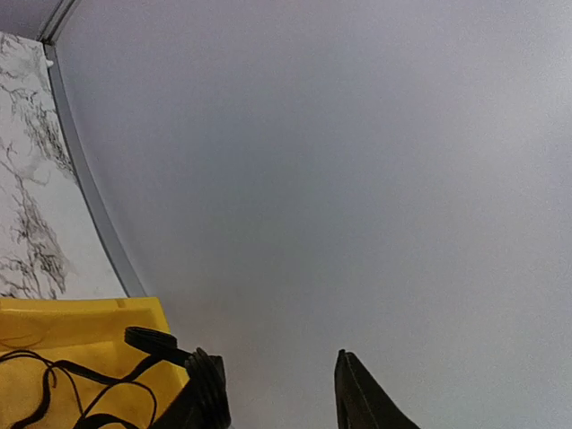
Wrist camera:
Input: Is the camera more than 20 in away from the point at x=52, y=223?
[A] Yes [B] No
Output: [B]
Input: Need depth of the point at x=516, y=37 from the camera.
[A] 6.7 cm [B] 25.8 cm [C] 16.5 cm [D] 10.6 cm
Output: [C]
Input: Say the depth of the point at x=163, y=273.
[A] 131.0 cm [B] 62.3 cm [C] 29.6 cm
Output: [C]
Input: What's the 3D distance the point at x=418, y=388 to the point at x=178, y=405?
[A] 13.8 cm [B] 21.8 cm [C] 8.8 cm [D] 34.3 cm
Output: [B]
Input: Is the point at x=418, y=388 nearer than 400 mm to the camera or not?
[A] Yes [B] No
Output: [A]
